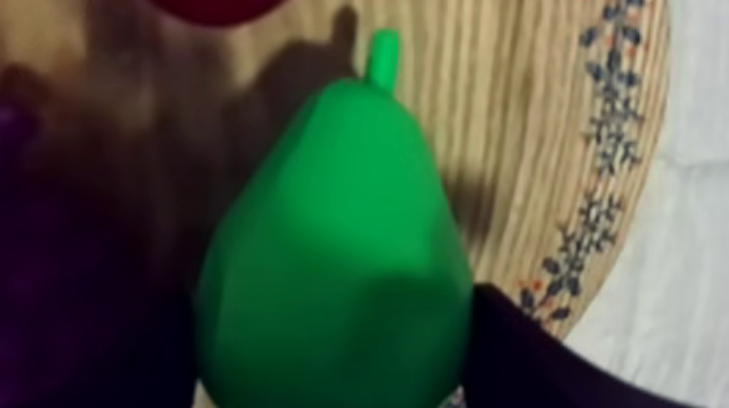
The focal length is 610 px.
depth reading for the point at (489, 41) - 176 mm
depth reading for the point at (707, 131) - 216 mm
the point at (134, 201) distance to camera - 173 mm
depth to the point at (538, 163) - 190 mm
